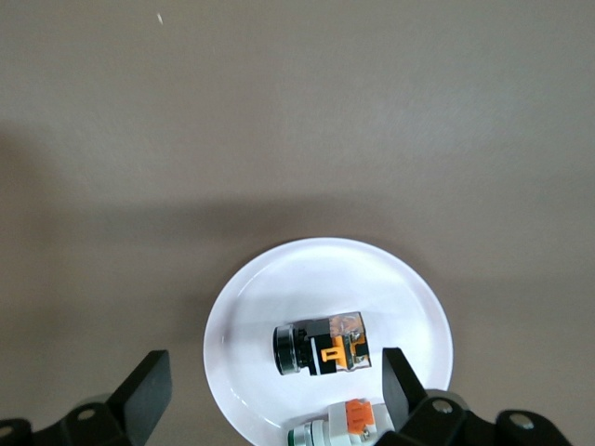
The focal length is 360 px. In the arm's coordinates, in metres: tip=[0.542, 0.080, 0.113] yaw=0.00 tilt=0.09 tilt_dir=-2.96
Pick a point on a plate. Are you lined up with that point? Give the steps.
Plate: at (279, 288)
Spot straight below the gripper: (296, 284)
Error right in the image ≈ -0.013 m
Error up in the image ≈ -0.004 m
Image right, in the arm's axes = (cos(yaw), sin(yaw)) = (cos(0.00), sin(0.00)) = (1.000, 0.000)
Image up, in the arm's axes = (-sin(yaw), cos(yaw)) = (0.000, 1.000)
Move = error right · image right + error up · image up = -0.013 · (1.000, 0.000) + (-0.004) · (0.000, 1.000) = (-0.013, -0.004) m
Goal = tip + move = (0.542, 0.080) + (-0.013, -0.004) = (0.529, 0.076) m
Distance to move = √((-0.013)² + (-0.004)²) = 0.014 m
Lined up (within 0.02 m)? 0.014 < 0.02, so yes
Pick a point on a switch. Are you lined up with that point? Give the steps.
Switch: at (321, 348)
Spot straight below the gripper: (296, 284)
Error right in the image ≈ 0.019 m
Error up in the image ≈ -0.038 m
Image right, in the arm's axes = (cos(yaw), sin(yaw)) = (cos(0.00), sin(0.00)) = (1.000, 0.000)
Image up, in the arm's axes = (-sin(yaw), cos(yaw)) = (0.000, 1.000)
Move = error right · image right + error up · image up = 0.019 · (1.000, 0.000) + (-0.038) · (0.000, 1.000) = (0.019, -0.038) m
Goal = tip + move = (0.542, 0.080) + (0.019, -0.038) = (0.561, 0.042) m
Distance to move = √(0.019² + (-0.038)²) = 0.042 m
Lined up (within 0.02 m)? 0.042 ≥ 0.02, so no
